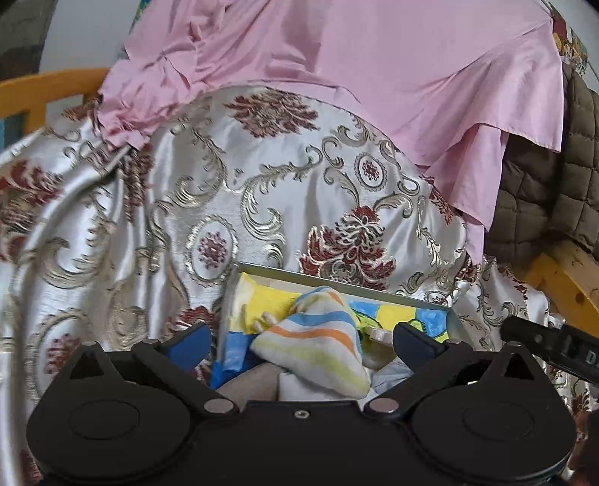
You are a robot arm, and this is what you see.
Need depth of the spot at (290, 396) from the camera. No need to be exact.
0.19 meters
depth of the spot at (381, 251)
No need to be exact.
0.43 meters
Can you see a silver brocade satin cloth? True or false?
True
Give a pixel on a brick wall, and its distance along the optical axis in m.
I can't find the brick wall in this picture.
